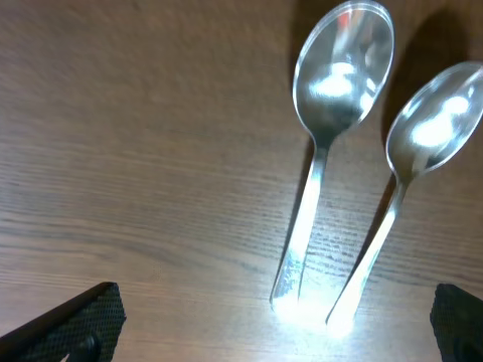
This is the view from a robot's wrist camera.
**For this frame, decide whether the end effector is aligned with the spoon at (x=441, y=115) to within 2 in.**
No

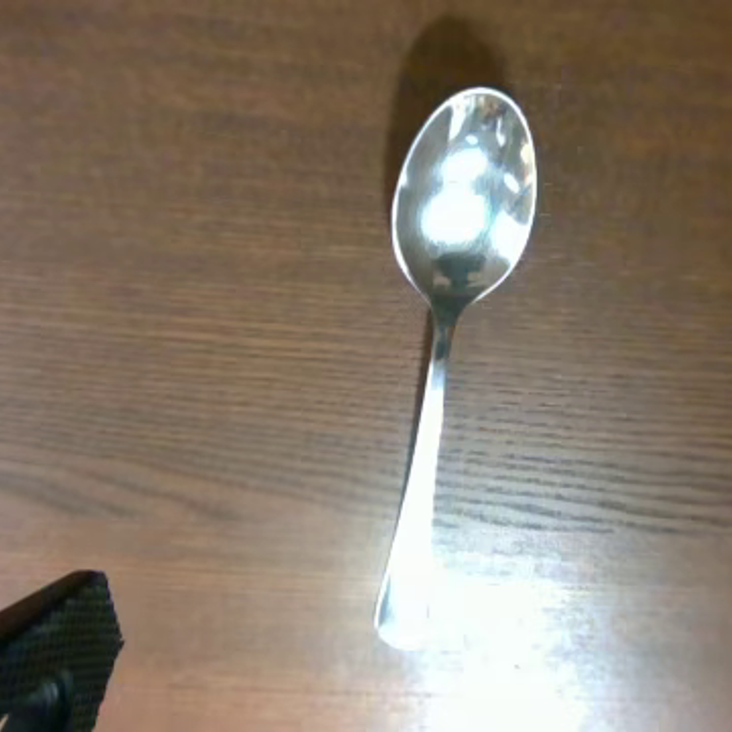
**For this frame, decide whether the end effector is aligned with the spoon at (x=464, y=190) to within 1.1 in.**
No

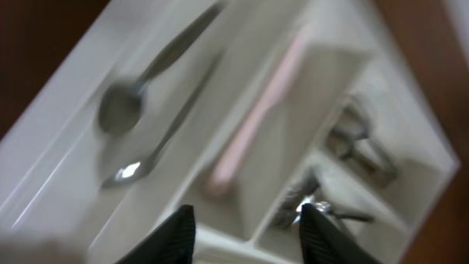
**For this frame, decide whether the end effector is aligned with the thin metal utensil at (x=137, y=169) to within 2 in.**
No

